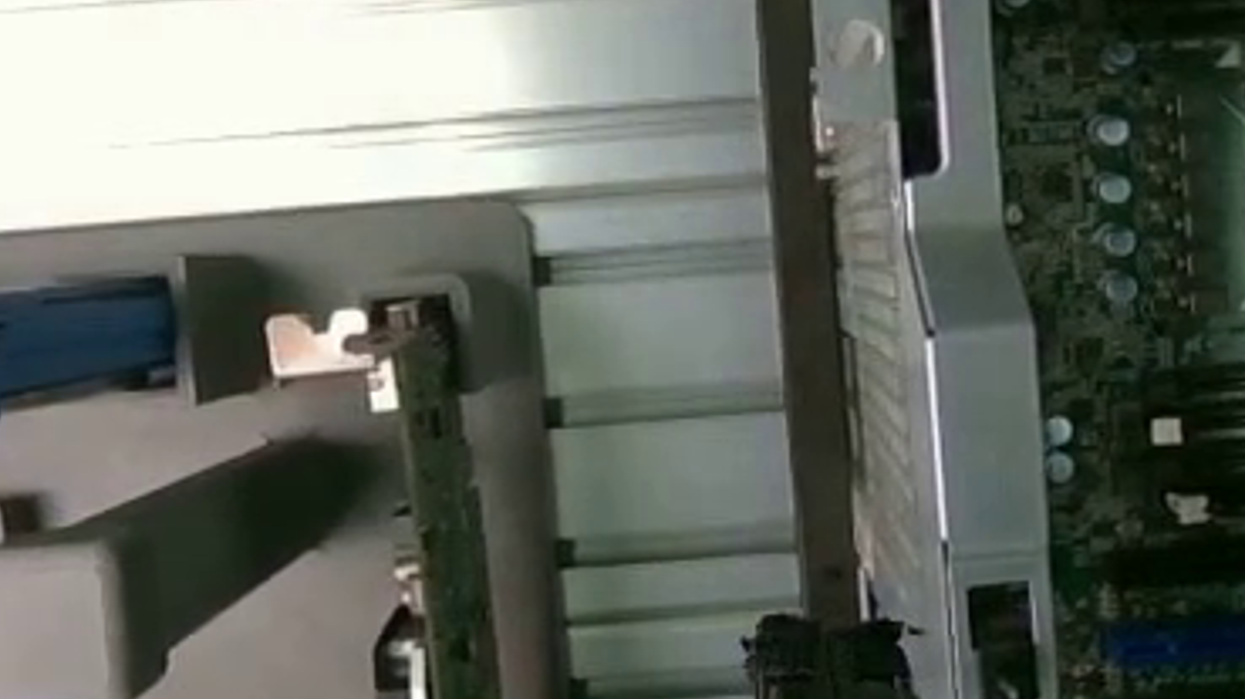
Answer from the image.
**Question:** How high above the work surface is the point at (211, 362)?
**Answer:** ~3.5 cm

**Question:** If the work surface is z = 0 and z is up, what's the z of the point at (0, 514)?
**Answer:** ~2.0 cm

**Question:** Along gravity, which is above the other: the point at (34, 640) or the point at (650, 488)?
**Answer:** The point at (34, 640)

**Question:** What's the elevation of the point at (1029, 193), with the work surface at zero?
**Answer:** ~1.6 cm

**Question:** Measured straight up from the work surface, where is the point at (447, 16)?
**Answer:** ~0.0 cm

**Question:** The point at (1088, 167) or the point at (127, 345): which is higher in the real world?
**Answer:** The point at (127, 345)

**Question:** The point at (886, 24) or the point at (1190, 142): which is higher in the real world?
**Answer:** The point at (886, 24)

